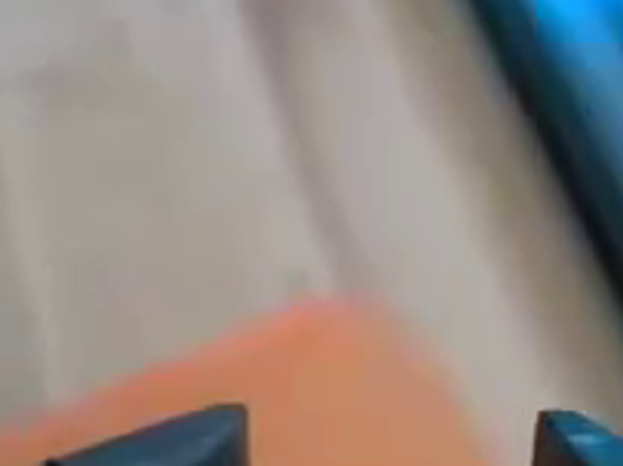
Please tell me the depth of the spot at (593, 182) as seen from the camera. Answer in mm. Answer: about 334 millimeters
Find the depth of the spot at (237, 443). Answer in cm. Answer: about 9.7 centimeters
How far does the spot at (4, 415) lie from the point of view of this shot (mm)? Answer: about 221 millimeters
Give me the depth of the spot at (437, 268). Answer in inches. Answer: about 11.7 inches
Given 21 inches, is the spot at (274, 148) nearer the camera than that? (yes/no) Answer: yes
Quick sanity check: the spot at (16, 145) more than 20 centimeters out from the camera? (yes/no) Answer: yes
